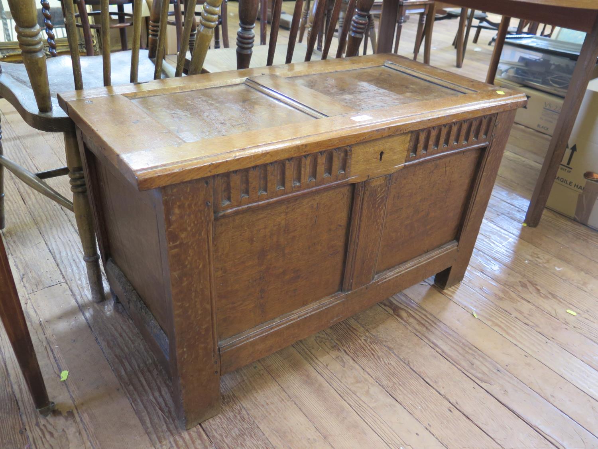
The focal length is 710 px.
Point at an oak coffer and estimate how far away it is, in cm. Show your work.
Pixel: (282, 202)
Edge pixels: (103, 256), (522, 105)
Apparent size = sqrt((522 - 103)**2 + (256 - 105)**2) = 445 px
Real size ~ 85.8 cm
Distance = focal length * real size / apparent size = 710 * 85.8 / 445 = 136.9 cm
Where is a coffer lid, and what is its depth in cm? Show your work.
Pixel: (266, 115)
Edge pixels: (83, 133), (518, 94)
Apparent size = sqrt((518 - 83)**2 + (133 - 94)**2) = 437 px
Real size ~ 82.2 cm
Distance = focal length * real size / apparent size = 710 * 82.2 / 437 = 133.6 cm
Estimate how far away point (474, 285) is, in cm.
184.5
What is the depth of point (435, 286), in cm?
183.3
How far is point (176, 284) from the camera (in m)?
1.202
